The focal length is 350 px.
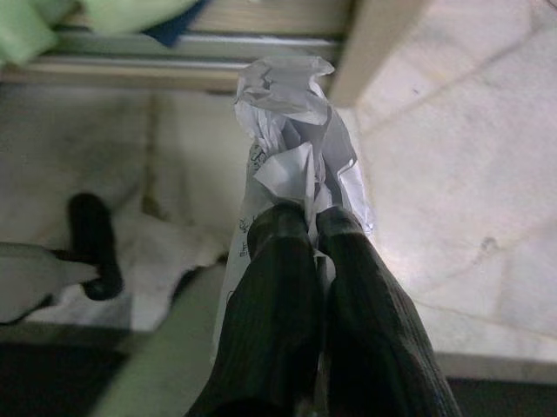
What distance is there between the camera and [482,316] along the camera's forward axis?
0.66m

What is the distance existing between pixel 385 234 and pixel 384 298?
0.61m

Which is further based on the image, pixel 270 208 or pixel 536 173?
pixel 536 173

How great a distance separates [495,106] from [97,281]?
78.8cm

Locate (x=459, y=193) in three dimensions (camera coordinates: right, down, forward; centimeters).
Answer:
(33.0, -2.0, 63.9)

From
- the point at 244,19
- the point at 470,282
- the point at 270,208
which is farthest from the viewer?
the point at 470,282

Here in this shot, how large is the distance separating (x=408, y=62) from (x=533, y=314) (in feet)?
1.71

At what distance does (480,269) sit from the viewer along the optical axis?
64.9 centimetres

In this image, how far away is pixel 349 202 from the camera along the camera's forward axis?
0.10 m

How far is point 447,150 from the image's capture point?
2.085 ft

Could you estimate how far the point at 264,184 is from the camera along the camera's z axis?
91 millimetres

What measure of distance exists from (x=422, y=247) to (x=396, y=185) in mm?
124

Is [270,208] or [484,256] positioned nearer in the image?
[270,208]

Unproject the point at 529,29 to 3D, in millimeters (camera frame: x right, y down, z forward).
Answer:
(445, -310, 622)

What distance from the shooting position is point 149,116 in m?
0.64

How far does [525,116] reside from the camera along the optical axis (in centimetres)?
63.2

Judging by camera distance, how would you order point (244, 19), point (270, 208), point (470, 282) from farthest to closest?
point (470, 282) > point (244, 19) > point (270, 208)

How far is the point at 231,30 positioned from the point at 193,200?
0.958 feet

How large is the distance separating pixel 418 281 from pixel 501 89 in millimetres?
379

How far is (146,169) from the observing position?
2.117ft

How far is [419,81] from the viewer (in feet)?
2.06

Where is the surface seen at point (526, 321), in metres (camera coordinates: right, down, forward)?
(0.466, 0.218, 0.657)

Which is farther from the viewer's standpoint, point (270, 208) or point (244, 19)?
point (244, 19)
